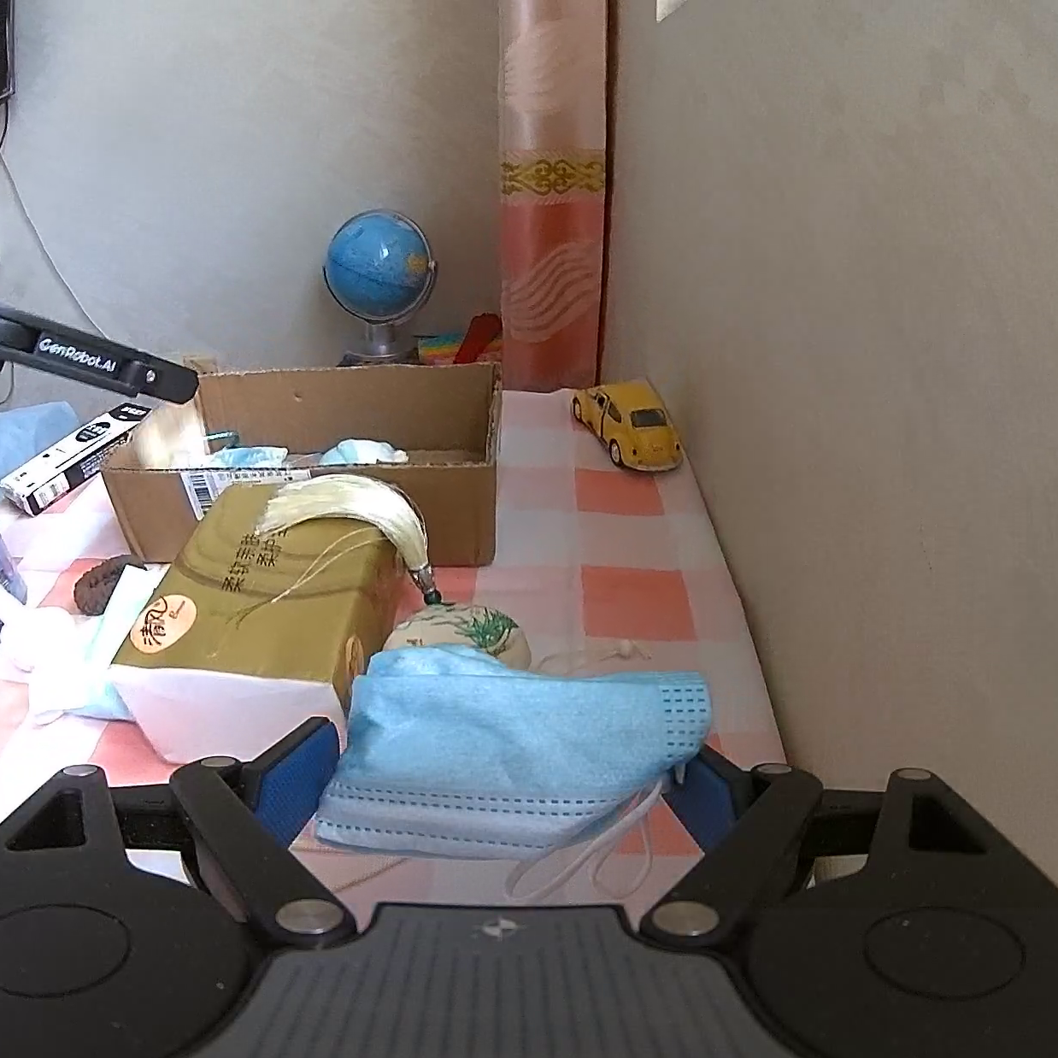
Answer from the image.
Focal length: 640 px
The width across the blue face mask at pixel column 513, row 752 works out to 3.6cm.
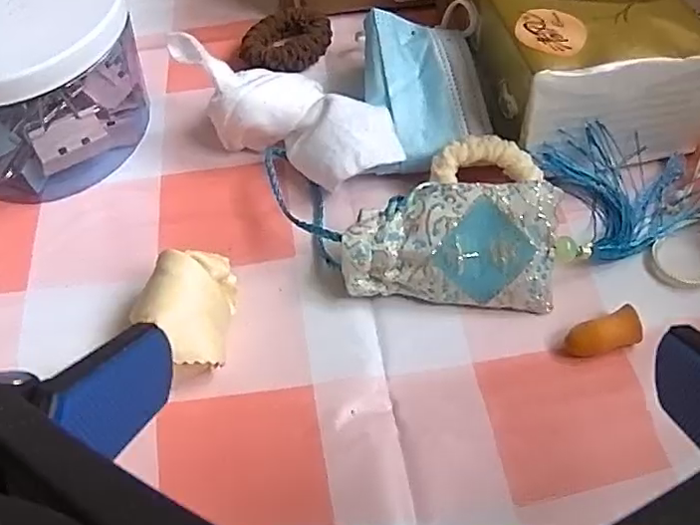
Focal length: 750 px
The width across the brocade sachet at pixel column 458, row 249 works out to 4.3cm.
